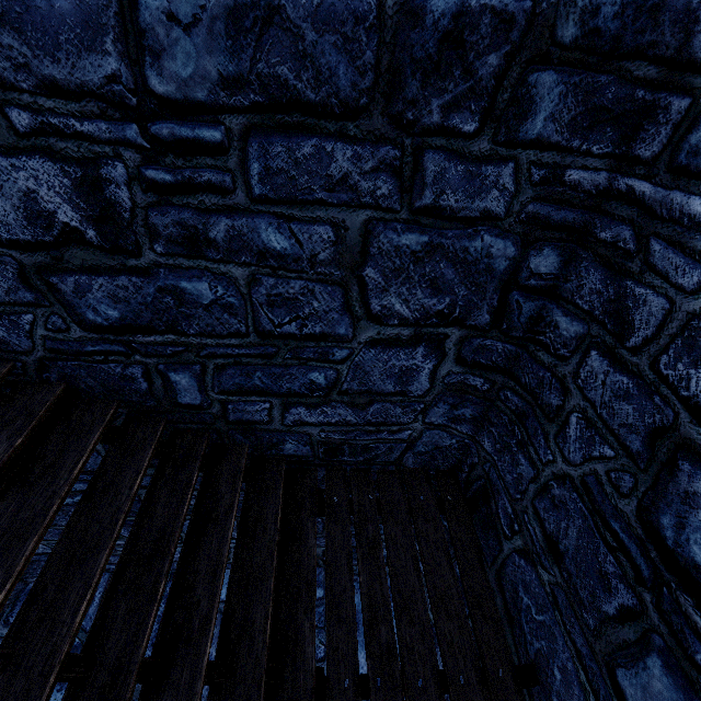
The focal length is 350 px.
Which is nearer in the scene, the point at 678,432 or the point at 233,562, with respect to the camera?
the point at 678,432

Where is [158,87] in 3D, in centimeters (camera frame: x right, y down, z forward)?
(-95, -130, 173)

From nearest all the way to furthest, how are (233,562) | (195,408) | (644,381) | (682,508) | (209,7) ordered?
(209,7) → (682,508) → (644,381) → (233,562) → (195,408)

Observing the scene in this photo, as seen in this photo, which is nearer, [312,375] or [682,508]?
[682,508]

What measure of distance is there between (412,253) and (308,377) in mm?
1372

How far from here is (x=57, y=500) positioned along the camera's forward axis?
2.24m

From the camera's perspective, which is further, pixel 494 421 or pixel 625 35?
pixel 494 421

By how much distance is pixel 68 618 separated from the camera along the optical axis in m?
1.96

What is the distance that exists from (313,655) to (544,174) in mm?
3596

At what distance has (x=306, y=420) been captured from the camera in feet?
11.2

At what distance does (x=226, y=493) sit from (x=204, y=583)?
2.17ft

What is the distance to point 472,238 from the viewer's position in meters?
2.33

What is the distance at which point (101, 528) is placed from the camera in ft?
7.64

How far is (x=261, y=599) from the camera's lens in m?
2.61

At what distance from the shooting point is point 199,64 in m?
1.69

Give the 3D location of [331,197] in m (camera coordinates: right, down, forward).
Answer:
(-0.12, -0.92, 2.12)

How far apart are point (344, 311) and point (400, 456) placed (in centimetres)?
205

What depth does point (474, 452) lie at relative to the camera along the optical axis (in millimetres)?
3619

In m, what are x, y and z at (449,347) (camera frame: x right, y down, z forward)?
(0.83, -0.02, 2.94)

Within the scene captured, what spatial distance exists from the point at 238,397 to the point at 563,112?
120 inches

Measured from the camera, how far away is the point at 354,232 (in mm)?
2262

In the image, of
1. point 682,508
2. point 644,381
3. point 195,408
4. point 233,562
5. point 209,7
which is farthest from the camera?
point 195,408

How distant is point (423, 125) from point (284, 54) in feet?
2.54
